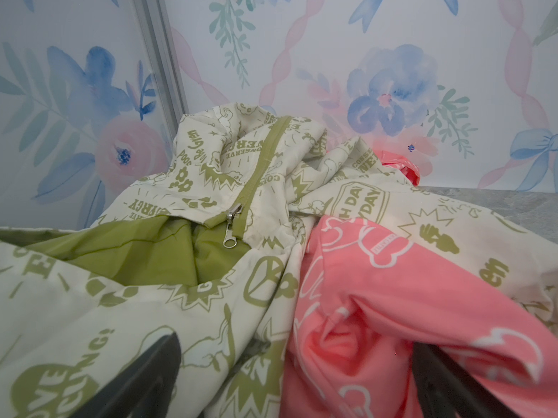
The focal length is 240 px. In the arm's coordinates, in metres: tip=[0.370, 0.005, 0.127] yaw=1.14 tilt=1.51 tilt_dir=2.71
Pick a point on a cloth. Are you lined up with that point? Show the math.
Cloth: pixel (383, 295)
Going straight down, the gripper lands at: (292, 368)
Error right in the picture: about 0.037 m
Error up in the picture: about 0.010 m
Picture right, in the arm's axes = (cos(yaw), sin(yaw)) = (cos(1.14), sin(1.14)) = (0.418, 0.909)
Picture up, in the arm's axes = (-sin(yaw), cos(yaw)) = (-0.909, 0.418)
Move = error right * picture right + error up * picture up = 0.037 * (0.418, 0.909) + 0.010 * (-0.909, 0.418) = (0.006, 0.038) m
Goal = tip + move = (0.370, 0.005) + (0.006, 0.038) = (0.376, 0.043) m
Distance to move = sqrt(0.006^2 + 0.038^2) = 0.038 m
Lined up (within 0.02 m)? 0.038 >= 0.02, so no
